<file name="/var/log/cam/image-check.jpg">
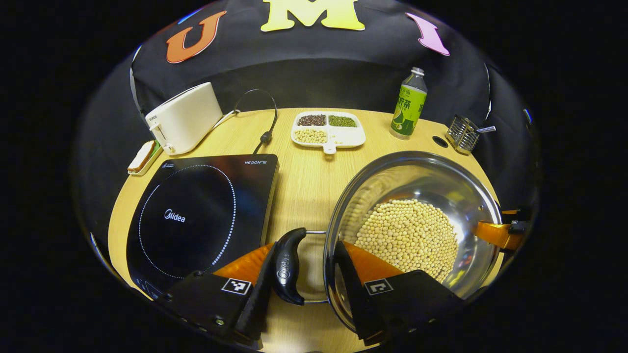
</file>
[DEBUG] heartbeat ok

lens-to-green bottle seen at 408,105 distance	245 mm
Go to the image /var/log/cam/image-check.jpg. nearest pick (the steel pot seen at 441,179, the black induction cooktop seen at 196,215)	the black induction cooktop
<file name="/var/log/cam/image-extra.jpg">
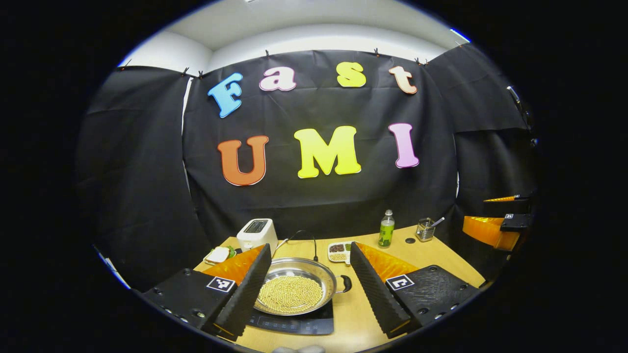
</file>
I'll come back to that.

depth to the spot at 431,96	668 mm
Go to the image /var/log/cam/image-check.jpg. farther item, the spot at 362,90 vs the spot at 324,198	the spot at 362,90
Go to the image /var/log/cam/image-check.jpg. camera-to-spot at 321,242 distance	181 mm
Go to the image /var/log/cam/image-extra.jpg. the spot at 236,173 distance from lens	795 mm
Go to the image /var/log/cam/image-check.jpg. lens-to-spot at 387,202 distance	203 mm
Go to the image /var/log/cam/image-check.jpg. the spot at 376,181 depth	172 mm
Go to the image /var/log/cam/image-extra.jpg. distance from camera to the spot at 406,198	814 mm
